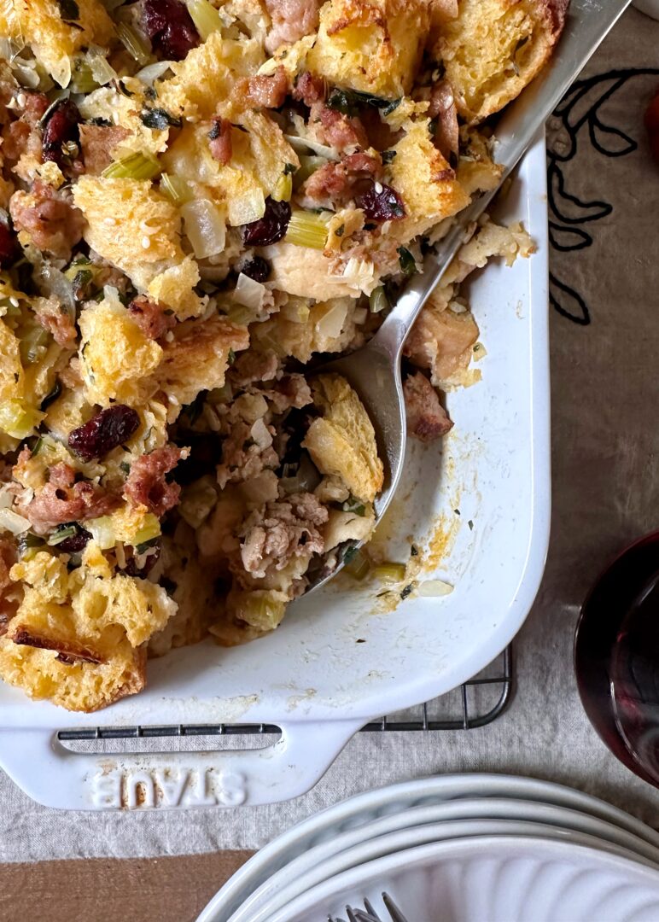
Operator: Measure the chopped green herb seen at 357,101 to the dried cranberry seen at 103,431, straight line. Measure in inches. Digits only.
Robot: 4.7
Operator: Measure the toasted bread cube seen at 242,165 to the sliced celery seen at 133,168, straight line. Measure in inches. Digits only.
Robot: 1.2
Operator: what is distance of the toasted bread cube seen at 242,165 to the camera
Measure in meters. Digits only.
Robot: 0.324
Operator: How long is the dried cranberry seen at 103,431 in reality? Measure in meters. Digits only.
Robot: 0.021
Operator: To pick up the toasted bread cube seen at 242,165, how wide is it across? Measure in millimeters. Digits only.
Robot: 38
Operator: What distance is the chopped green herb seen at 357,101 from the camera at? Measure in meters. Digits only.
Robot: 0.333
